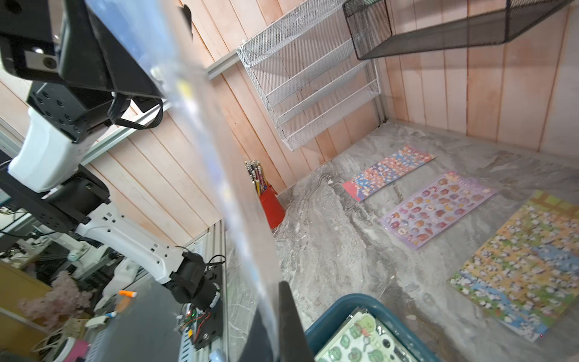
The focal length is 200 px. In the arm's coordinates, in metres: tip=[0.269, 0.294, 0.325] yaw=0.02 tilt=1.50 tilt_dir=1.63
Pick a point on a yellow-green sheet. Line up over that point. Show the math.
Yellow-green sheet: pixel (517, 272)
Spot straight below the gripper: (279, 294)
Gap right in the picture ≈ 0.225 m
Gap up in the picture ≈ 0.131 m
Picture right, in the arm's axes = (cos(yaw), sin(yaw)) = (cos(0.02), sin(0.02)) = (1.000, 0.020)
Picture up, in the arm's axes = (-sin(yaw), cos(yaw)) = (-0.020, 1.000)
Move = gap right · picture right + gap up · picture up = 0.225 · (1.000, 0.020) + 0.131 · (-0.020, 1.000) = (0.222, 0.136) m
Goal = tip + move = (0.269, 0.294) + (0.222, 0.136) = (0.491, 0.430) m
Distance to move = √(0.222² + 0.136²) = 0.260 m
Lined up before the move (within 0.02 m)? 0.260 ≥ 0.02, so no
